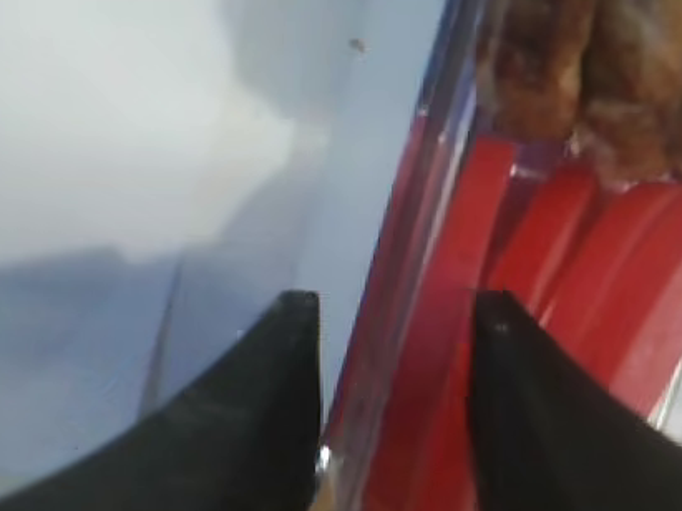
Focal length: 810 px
remaining stroke from the gripper tips to the red slices at (594, 271): 2.4 cm
left or right from the gripper to the red slices at (594, 271): Right
